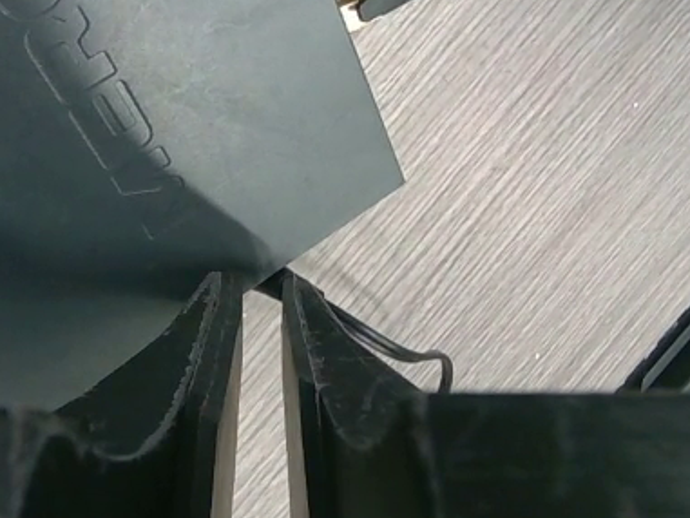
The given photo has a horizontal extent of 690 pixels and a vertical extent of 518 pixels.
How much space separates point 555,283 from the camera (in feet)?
0.833

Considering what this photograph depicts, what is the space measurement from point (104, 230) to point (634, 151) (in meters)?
0.184

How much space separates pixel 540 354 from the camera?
268 millimetres

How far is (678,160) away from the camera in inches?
10.22

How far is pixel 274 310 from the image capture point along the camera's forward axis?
195mm

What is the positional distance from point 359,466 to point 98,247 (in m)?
0.099

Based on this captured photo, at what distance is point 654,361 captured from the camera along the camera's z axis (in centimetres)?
31.2

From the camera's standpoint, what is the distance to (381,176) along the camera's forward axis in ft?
0.528

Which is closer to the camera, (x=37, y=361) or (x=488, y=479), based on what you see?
(x=488, y=479)

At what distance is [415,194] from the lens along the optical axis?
0.203 meters

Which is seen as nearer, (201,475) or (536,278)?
(201,475)

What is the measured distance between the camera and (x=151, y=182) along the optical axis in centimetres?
13.2

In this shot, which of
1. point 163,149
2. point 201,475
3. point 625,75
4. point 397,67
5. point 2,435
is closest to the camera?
point 2,435

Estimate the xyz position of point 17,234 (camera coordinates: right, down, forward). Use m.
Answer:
(-0.059, -0.004, 0.123)

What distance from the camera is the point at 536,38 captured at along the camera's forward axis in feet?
0.661

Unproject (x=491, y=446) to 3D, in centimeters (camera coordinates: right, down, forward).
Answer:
(0.7, 0.9, 3.4)

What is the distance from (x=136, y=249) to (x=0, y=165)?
3.1 cm

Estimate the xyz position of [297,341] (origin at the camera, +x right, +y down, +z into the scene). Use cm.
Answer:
(-0.7, 1.2, 10.5)

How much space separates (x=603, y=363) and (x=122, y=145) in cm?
22.6

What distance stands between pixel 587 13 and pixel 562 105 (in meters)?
0.027

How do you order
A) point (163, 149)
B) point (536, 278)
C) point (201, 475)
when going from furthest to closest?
1. point (536, 278)
2. point (163, 149)
3. point (201, 475)

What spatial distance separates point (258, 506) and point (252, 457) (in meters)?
0.020

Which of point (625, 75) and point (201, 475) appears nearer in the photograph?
point (201, 475)
